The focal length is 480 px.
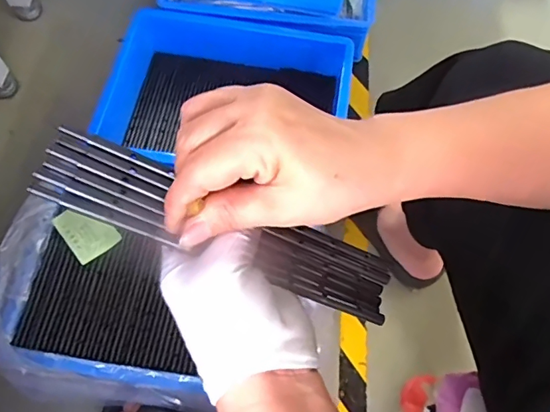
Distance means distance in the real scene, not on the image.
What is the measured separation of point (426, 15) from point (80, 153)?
3.841 feet

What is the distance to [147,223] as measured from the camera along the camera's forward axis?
0.276 metres

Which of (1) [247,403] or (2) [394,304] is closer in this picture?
(1) [247,403]

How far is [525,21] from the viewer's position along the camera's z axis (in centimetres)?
125.9

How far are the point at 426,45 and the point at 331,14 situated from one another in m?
0.489

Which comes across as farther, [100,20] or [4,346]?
[100,20]

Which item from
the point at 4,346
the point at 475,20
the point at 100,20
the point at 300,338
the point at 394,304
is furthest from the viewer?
the point at 475,20

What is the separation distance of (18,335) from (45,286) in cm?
7.0

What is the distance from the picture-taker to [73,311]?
0.674m

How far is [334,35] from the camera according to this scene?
889mm

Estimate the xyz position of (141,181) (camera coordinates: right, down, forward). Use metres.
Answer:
(-0.078, -0.015, 0.285)

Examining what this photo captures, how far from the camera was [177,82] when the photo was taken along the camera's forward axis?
95.6cm

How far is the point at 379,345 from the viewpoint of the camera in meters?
0.755

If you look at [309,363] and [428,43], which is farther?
[428,43]

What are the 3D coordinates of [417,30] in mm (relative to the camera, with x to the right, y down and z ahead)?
(376, -463, 1263)

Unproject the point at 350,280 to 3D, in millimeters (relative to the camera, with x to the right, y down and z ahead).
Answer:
(50, 50, 322)

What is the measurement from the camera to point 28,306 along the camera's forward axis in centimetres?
66.9

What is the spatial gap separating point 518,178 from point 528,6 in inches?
44.51

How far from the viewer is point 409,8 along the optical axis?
3.998 feet

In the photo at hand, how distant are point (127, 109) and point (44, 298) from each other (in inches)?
15.88

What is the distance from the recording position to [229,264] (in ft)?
0.836

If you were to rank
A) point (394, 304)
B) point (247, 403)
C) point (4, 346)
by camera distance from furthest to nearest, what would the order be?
point (394, 304) > point (4, 346) > point (247, 403)

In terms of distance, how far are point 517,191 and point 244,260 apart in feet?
0.618
